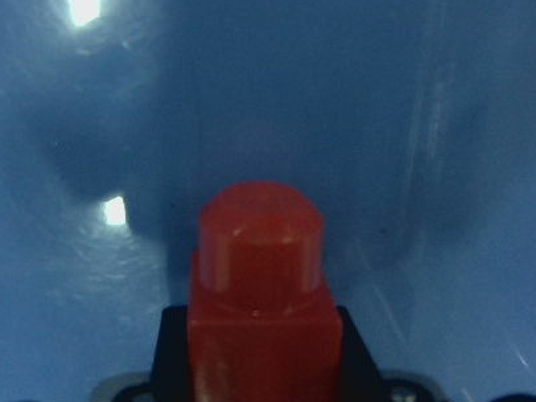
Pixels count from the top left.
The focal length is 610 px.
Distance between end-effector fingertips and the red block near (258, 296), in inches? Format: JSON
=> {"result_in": 1.8}
